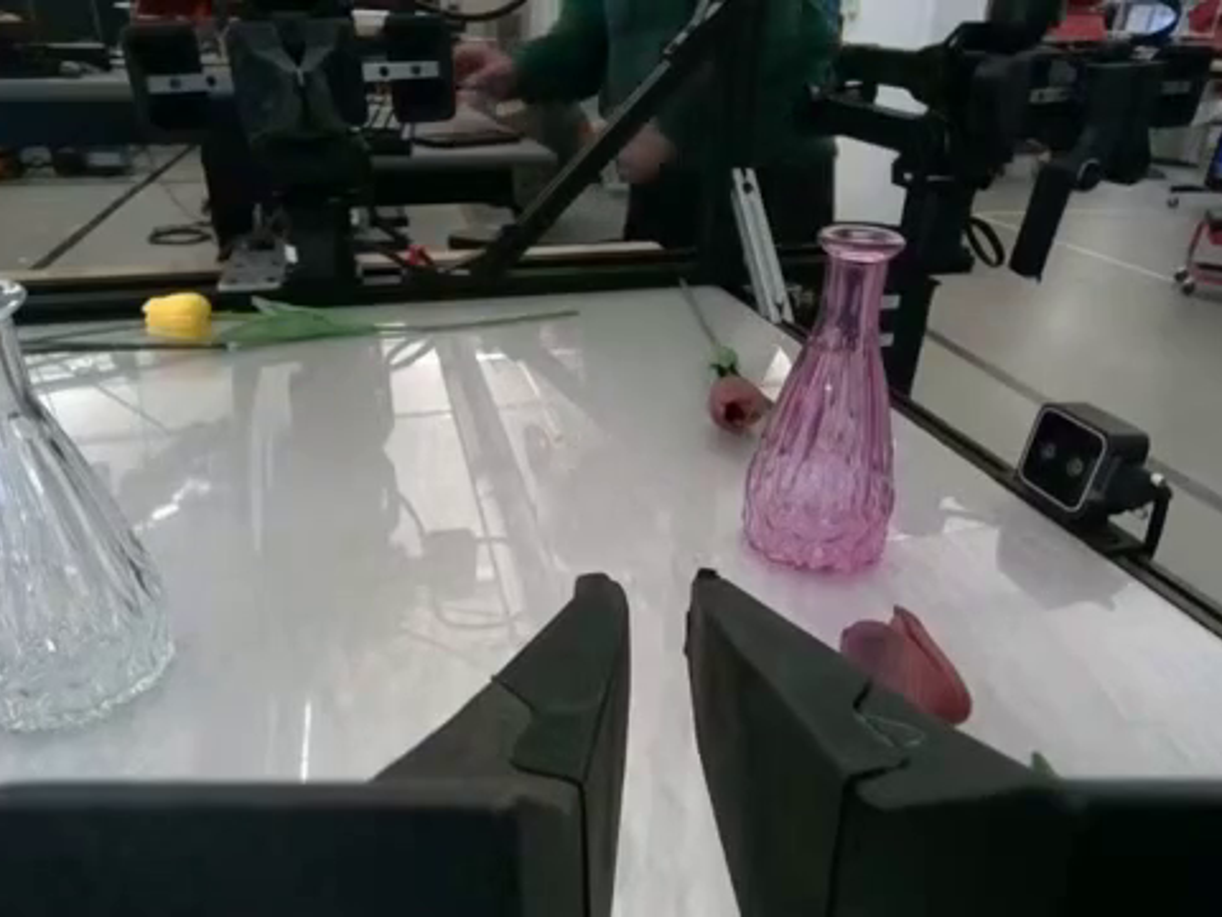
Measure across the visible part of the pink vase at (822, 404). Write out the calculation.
Physical size ≈ 14.9 cm
Opposite edges: (816, 569), (829, 228)
Apparent size = √((829 − 816)² + (569 − 228)²) = 341 px
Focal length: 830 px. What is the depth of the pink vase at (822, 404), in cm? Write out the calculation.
Distance = focal length × physical size ÷ apparent size = 830 × 14.9 ÷ 341 = 36.3 cm
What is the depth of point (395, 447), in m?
0.483
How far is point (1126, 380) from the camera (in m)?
3.057
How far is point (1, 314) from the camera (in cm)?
23.7
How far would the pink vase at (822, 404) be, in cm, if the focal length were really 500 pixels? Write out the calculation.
Distance = focal length × physical size ÷ apparent size = 500 × 14.9 ÷ 341 = 21.8 cm
